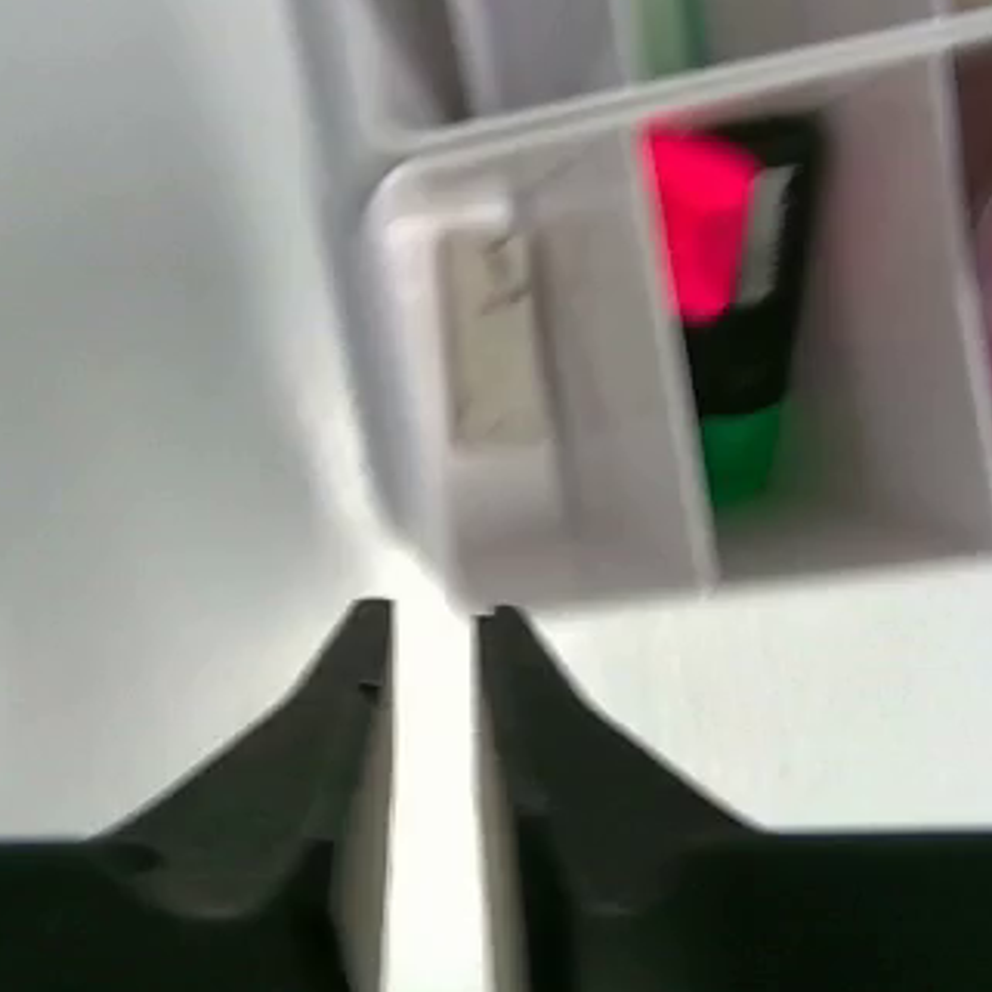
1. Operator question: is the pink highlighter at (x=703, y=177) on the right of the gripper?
Yep
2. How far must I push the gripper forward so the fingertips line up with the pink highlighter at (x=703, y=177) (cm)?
Around 11.3 centimetres
